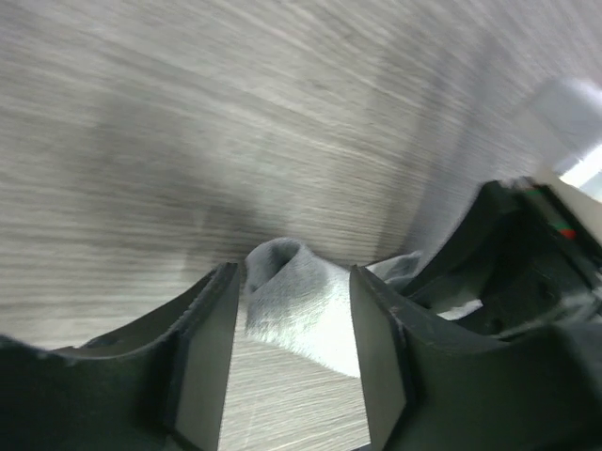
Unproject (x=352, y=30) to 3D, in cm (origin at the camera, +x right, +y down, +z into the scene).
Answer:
(2.4, -9.2, 17.2)

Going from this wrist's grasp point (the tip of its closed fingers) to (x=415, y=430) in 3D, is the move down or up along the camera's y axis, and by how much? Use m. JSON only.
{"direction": "down", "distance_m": 0.021}

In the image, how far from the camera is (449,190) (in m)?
0.26

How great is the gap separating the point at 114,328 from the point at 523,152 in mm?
325

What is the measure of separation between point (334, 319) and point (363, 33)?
5.61 inches

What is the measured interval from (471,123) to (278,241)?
165 millimetres

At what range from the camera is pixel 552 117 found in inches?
5.26

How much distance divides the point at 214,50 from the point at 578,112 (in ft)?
0.44

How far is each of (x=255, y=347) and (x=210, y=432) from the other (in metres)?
0.10

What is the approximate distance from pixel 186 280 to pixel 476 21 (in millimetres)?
224

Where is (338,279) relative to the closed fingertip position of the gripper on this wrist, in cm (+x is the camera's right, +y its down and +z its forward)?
(2.2, 0.9, 4.2)

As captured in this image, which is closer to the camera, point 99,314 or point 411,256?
point 99,314

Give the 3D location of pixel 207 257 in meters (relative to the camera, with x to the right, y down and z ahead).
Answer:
(-0.042, 0.014, 0.165)

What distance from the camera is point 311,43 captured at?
0.16 m

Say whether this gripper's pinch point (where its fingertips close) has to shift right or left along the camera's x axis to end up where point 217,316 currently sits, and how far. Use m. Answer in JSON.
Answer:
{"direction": "left", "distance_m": 0.021}

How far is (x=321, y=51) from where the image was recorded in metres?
0.17

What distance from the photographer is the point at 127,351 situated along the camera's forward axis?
0.198 ft

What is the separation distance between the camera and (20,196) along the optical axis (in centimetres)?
11.8

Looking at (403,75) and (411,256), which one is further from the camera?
(411,256)

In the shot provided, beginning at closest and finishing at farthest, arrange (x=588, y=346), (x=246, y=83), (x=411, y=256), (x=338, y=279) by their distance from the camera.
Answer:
1. (x=588, y=346)
2. (x=246, y=83)
3. (x=338, y=279)
4. (x=411, y=256)

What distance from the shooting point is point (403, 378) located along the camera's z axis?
7.3 centimetres

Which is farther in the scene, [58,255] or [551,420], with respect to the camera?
[58,255]

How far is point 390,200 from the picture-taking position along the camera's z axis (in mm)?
226

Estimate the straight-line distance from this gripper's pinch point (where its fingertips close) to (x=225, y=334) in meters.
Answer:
0.04

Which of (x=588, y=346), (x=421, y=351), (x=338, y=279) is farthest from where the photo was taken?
(x=338, y=279)

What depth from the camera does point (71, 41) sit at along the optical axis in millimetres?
113

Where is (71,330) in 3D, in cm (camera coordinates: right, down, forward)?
(-8.9, 3.9, 14.0)
